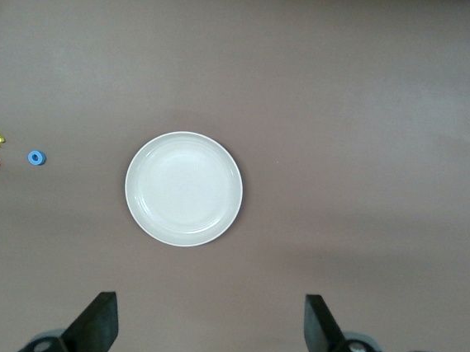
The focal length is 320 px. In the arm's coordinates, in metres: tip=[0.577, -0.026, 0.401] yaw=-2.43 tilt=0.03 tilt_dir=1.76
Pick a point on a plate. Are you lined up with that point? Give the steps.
Plate: pixel (184, 180)
Going straight down, the gripper lands at: (230, 187)
Offset right in the image ≈ -0.079 m
Offset up in the image ≈ 0.011 m
Image right, in the arm's axes = (cos(yaw), sin(yaw)) = (cos(-2.43), sin(-2.43)) = (-0.757, -0.653)
Image up, in the arm's axes = (-sin(yaw), cos(yaw)) = (0.653, -0.757)
Move = offset right * image right + offset up * image up = -0.079 * (-0.757, -0.653) + 0.011 * (0.653, -0.757) = (0.067, 0.043) m
Target = tip + move = (0.577, -0.026) + (0.067, 0.043) = (0.644, 0.017) m
Length of the move = sqrt(0.067^2 + 0.043^2) = 0.080 m
Lined up (within 0.02 m)? 0.080 >= 0.02, so no
